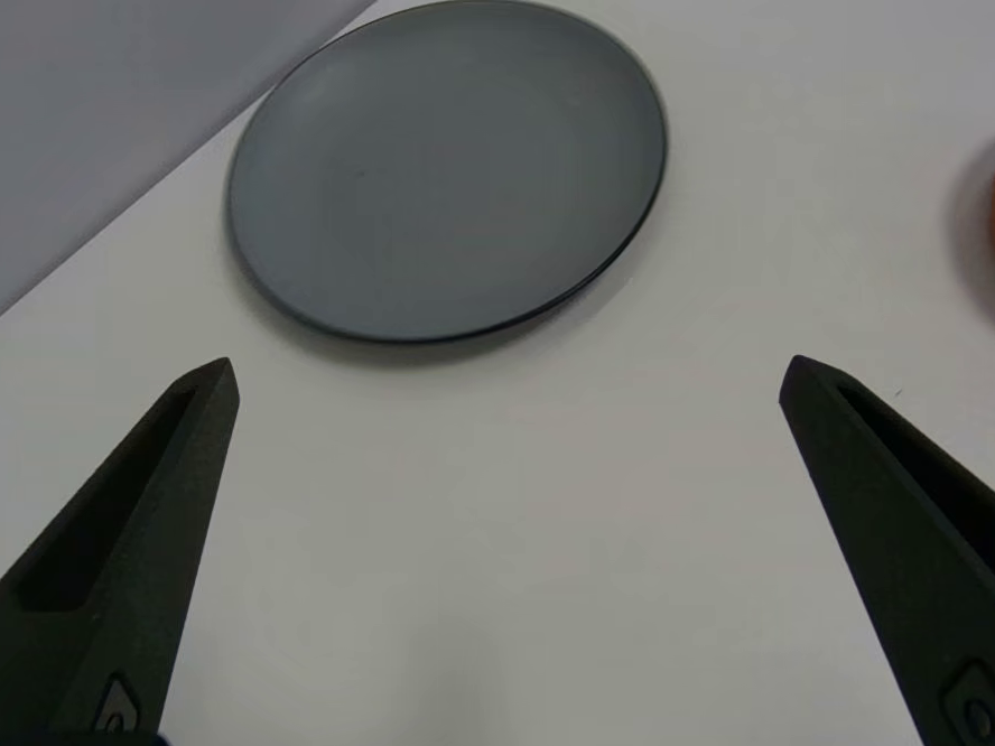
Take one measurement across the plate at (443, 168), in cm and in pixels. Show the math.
Real size ≈ 23.1 cm
Opposite edges: (225, 212), (667, 135)
Size in the image = √((667 - 225)² + (212 - 135)²) = 449 px
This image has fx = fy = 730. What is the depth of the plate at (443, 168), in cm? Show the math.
Distance = focal length × real size / size in the image = 730 × 23.1 / 449 = 37.6 cm
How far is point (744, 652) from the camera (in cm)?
26.3
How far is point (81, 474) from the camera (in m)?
0.351
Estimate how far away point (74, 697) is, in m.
0.066
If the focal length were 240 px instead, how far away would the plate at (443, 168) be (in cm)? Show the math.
Distance = focal length × real size / size in the image = 240 × 23.1 / 449 = 12.3 cm
